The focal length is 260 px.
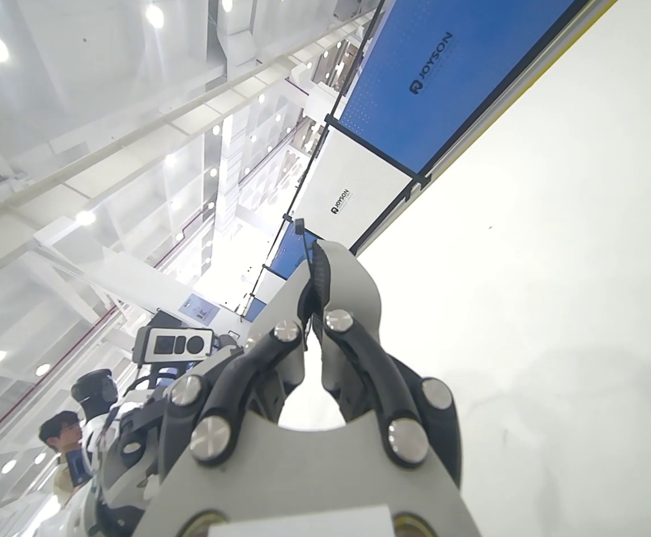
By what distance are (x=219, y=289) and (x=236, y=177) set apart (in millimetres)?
2371

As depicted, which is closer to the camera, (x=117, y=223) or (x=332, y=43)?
(x=117, y=223)

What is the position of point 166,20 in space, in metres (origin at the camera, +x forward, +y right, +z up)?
(3.102, -1.984, 3.111)

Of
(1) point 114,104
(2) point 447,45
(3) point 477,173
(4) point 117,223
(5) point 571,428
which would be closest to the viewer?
(5) point 571,428

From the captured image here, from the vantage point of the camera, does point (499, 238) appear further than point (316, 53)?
No

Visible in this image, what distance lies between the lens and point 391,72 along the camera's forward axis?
1584 mm

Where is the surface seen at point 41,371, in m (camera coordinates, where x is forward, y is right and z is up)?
(4.161, -4.446, -1.605)

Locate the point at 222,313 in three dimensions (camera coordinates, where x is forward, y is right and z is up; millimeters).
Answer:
(3837, -1529, -661)

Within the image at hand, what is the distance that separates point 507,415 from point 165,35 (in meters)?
4.83

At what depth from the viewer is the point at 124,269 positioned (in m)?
3.56

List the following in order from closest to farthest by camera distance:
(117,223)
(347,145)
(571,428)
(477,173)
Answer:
(571,428)
(477,173)
(347,145)
(117,223)

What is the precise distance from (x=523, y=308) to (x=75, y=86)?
4.40 m

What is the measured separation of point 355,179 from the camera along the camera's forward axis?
7.071 ft

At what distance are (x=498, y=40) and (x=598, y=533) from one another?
203.5 centimetres

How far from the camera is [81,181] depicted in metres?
3.06

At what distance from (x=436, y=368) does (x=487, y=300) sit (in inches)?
2.76

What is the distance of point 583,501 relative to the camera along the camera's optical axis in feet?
0.34

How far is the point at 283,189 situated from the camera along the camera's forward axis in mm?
5859

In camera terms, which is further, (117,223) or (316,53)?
(316,53)

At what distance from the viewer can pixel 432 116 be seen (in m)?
1.67

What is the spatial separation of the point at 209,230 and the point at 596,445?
6049 mm

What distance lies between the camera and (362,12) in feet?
18.17

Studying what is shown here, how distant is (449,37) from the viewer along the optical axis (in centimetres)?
138.4
